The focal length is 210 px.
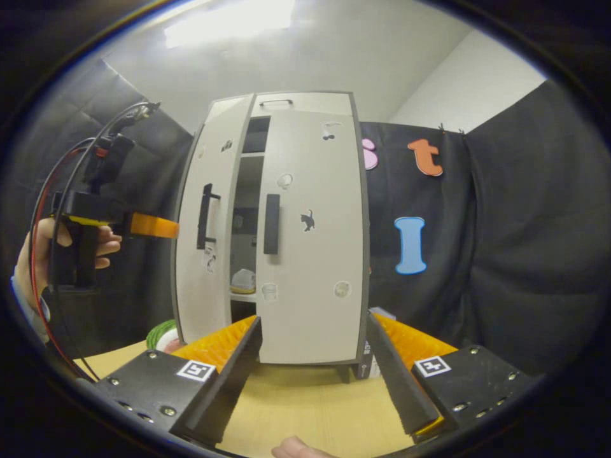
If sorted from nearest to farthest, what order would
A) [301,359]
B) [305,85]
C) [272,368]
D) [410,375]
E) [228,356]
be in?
1. [410,375]
2. [228,356]
3. [301,359]
4. [272,368]
5. [305,85]

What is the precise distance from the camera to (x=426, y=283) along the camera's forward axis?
915 mm

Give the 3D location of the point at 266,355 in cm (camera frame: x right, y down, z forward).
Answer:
(-10.4, 36.8, 42.6)

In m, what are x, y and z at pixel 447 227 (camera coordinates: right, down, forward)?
(0.777, -0.015, 0.923)

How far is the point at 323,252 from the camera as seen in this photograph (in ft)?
1.58

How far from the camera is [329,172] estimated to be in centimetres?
52.4

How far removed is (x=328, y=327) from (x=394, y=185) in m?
0.89

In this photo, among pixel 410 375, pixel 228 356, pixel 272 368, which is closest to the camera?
pixel 410 375

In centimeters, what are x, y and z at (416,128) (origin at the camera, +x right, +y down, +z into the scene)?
(72.9, -76.8, 105.5)

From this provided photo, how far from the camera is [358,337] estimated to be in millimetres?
441

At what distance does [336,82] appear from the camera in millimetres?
1657

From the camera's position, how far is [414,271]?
93.8 centimetres

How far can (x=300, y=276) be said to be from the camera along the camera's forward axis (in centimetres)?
47.2

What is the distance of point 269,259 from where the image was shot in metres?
0.48

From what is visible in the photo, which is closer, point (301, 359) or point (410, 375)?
point (410, 375)

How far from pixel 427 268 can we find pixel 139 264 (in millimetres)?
1668

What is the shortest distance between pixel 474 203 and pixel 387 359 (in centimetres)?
127.2

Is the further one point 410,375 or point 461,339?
point 461,339

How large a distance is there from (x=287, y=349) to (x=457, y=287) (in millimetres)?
1006

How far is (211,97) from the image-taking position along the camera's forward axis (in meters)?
1.59

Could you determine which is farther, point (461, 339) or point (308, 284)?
point (461, 339)

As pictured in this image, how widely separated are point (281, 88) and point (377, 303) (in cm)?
238.6

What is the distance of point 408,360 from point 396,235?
39.37 inches
